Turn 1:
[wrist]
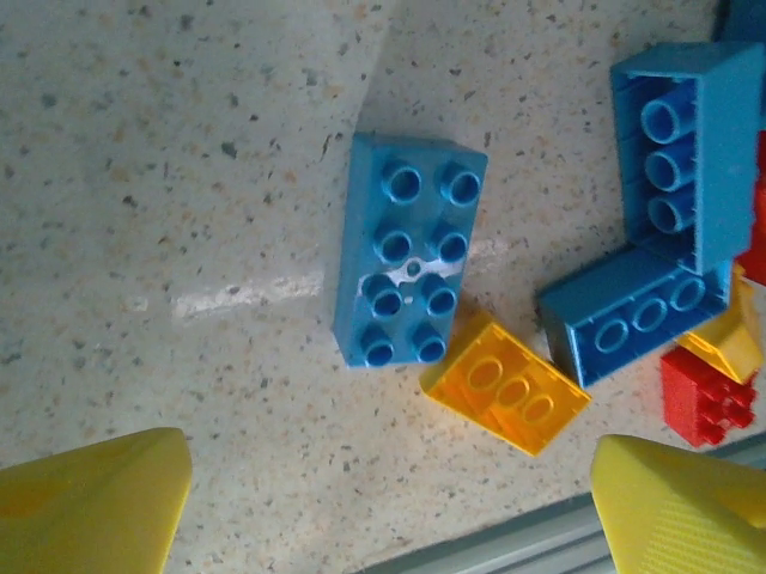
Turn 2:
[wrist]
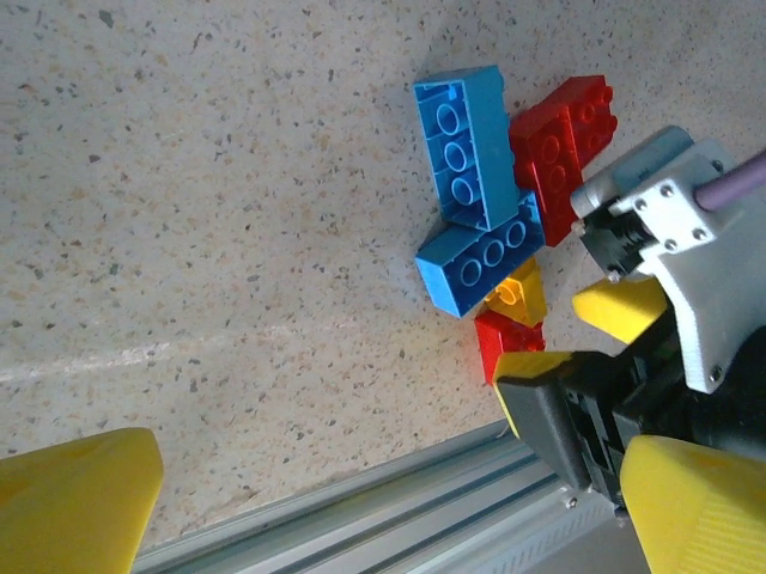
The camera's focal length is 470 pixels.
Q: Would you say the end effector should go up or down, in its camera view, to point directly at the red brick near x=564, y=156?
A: Up.
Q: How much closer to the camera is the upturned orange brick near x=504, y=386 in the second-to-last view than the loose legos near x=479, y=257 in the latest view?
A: 6.2 cm.
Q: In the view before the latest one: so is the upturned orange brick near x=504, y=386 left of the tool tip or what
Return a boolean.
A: False
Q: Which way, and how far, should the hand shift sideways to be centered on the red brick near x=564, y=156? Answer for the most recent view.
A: Right 8.5 cm.
